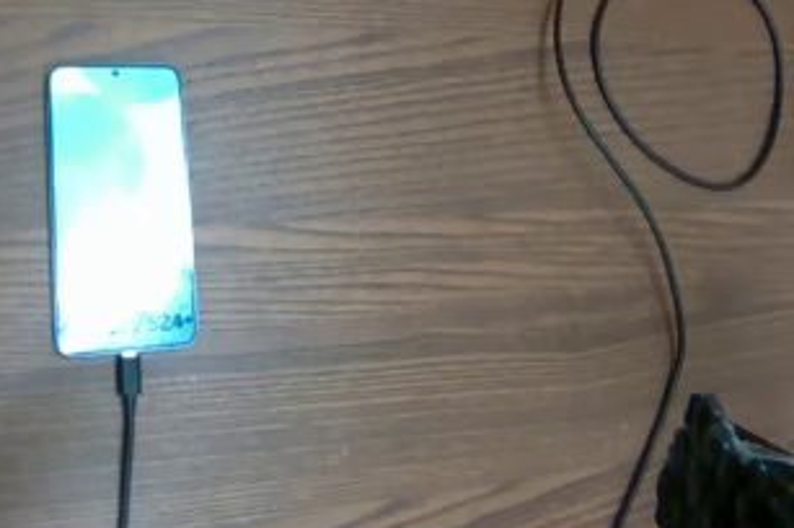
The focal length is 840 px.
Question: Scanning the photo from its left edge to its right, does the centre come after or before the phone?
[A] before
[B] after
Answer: B

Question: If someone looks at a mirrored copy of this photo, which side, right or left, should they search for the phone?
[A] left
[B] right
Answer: B

